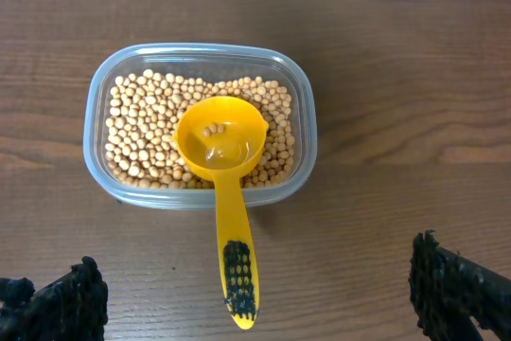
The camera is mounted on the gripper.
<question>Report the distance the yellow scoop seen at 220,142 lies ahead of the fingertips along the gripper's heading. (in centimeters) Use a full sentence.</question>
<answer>The along-axis distance from the fingertips to the yellow scoop seen at 220,142 works out to 15.9 cm.</answer>
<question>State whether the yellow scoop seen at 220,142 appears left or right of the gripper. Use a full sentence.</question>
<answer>The yellow scoop seen at 220,142 lies to the gripper's left.</answer>
